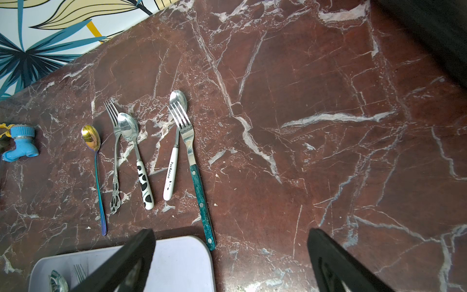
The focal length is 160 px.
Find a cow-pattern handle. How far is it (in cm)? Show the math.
Position in the image: (148, 200)
Endpoints: (138, 160), (150, 209)
Size in the image = √((150 − 138)² + (209 − 160)²) = 50 px
Actual size ≈ 8.4 cm
Depth = focal length × actual size ÷ size in the image = 160 × 8.4 ÷ 50 = 26.9 cm
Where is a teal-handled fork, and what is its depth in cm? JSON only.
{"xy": [180, 118], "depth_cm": 28.6}
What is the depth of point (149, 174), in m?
0.293
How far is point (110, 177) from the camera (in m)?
0.320
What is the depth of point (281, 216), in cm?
21.5
